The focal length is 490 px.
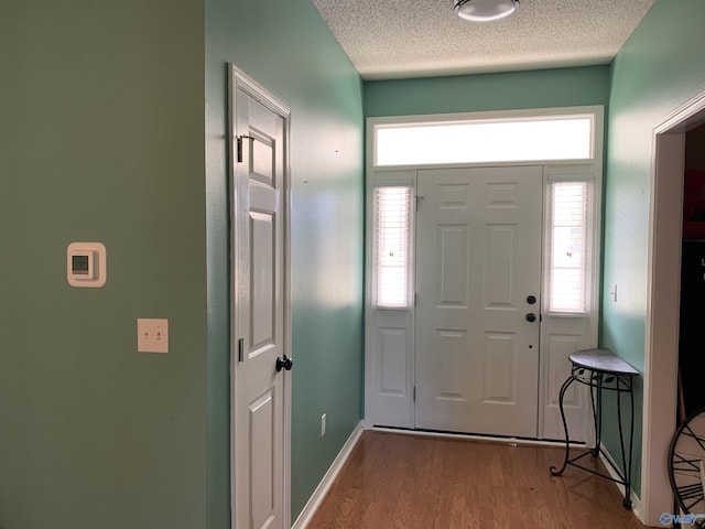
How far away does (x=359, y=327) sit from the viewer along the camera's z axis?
3.79 meters

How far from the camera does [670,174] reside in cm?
247

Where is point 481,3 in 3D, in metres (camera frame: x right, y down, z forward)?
(0.60, -1.20, 2.28)

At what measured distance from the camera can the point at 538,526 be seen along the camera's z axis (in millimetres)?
2570

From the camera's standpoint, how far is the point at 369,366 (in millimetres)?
3891

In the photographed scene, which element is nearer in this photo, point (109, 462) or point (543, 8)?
point (109, 462)

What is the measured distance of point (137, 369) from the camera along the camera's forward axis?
5.33 ft

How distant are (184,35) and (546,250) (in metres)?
2.87

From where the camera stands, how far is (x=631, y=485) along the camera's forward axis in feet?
9.20

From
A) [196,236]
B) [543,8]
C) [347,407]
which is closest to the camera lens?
[196,236]

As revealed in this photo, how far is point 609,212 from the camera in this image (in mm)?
3367

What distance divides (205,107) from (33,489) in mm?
1454

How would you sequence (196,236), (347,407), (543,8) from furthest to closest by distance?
1. (347,407)
2. (543,8)
3. (196,236)

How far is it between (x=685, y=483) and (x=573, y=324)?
1.29 m

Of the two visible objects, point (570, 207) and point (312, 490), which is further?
point (570, 207)

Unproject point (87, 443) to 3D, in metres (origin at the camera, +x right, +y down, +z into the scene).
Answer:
(-0.90, 0.61, 1.68)

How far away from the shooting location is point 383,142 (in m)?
3.89

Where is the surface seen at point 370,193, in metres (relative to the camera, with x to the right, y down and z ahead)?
(0.14, -0.55, 3.83)

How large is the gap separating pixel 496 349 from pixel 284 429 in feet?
6.56

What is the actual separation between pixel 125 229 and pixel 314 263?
1213mm

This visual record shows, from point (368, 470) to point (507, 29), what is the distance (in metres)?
2.86

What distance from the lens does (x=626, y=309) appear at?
2.95 meters

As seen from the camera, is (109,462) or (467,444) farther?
(467,444)
